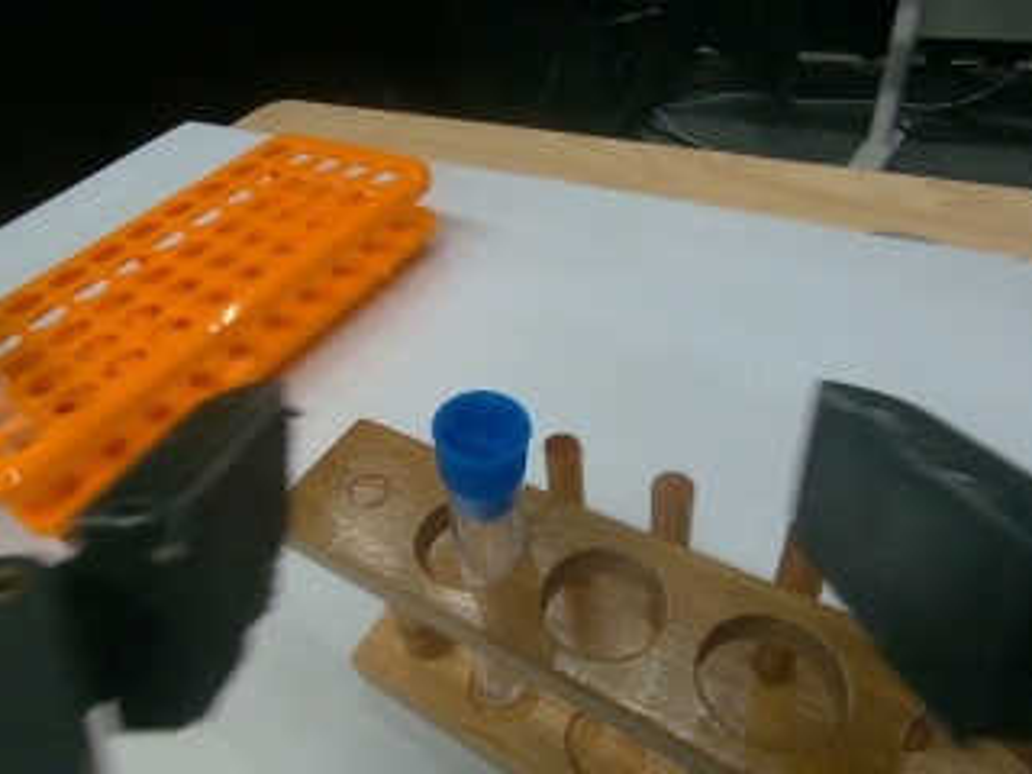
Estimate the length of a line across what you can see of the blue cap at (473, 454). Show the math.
Real span: about 1.4 cm
Edges: (436, 454), (524, 454)
Span in the image = 524 - 436 = 88 px
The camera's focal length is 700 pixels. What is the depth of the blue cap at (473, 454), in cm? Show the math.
Depth = focal length * real span / span in the image = 700 * 1.4 / 88 = 11.1 cm
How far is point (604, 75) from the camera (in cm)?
158.6
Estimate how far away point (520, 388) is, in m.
0.295
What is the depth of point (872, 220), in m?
0.370
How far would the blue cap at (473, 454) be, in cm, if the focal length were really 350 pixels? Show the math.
Depth = focal length * real span / span in the image = 350 * 1.4 / 88 = 5.6 cm
